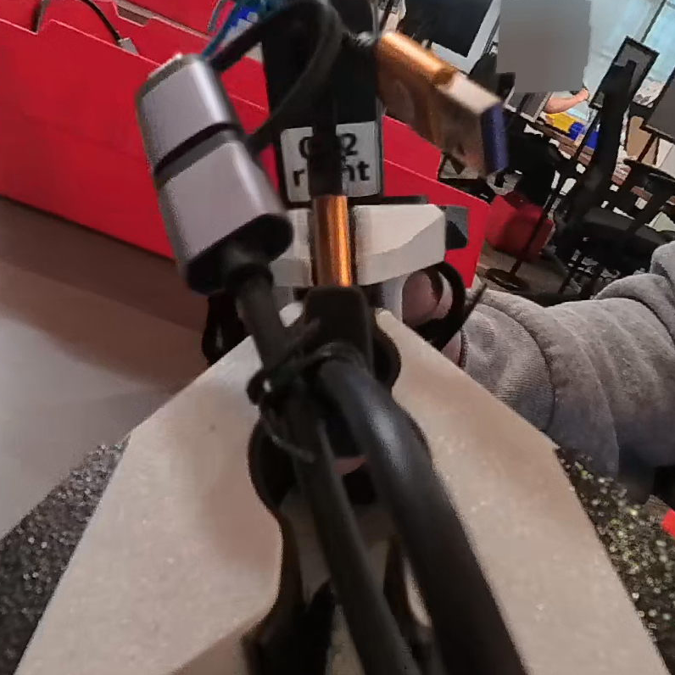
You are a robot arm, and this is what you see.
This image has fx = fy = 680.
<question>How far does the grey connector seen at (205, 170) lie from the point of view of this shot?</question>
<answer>10.2 cm</answer>
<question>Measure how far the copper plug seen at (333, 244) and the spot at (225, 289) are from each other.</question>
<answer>3.6 cm</answer>
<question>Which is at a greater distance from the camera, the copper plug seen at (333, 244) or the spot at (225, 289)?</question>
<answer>The copper plug seen at (333, 244)</answer>
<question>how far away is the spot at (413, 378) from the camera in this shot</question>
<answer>11.0 cm</answer>
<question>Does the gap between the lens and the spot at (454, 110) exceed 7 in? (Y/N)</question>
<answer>N</answer>
